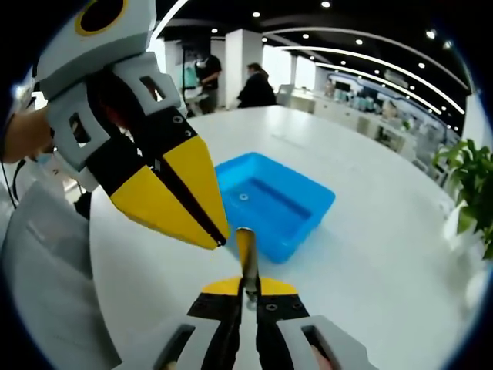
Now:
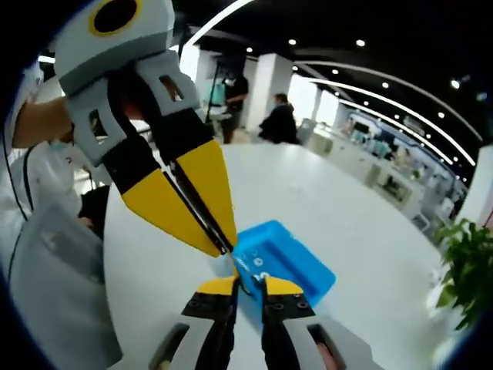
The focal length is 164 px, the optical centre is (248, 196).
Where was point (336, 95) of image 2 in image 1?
[311, 59]
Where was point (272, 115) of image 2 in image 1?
[247, 84]
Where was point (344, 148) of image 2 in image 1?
[328, 106]
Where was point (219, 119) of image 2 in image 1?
[196, 101]
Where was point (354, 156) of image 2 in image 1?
[340, 111]
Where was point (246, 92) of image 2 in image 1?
[219, 70]
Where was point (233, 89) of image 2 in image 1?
[206, 69]
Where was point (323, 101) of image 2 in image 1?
[300, 66]
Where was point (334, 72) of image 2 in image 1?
[305, 36]
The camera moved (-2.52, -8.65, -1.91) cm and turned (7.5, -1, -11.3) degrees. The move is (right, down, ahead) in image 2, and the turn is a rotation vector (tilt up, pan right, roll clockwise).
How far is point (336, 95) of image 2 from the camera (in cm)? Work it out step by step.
Match in image 1: (311, 59)
Lens distortion: too large to triangulate
Depth ~ 429.1 cm
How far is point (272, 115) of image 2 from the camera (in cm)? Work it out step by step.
Match in image 1: (247, 84)
Lens distortion: too large to triangulate
Depth ~ 168.1 cm
